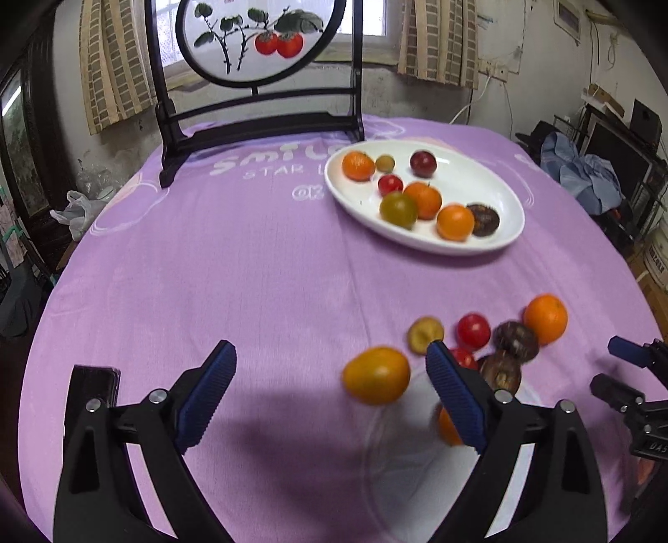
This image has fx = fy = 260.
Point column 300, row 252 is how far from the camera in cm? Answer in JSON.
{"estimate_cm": 24.0}
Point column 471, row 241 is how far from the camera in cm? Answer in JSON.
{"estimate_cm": 24.4}
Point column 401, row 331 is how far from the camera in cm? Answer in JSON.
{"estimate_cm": 18.7}
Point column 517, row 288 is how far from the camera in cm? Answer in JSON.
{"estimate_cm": 21.1}
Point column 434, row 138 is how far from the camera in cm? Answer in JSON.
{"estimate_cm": 41.9}
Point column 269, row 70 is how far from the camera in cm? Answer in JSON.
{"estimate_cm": 30.2}
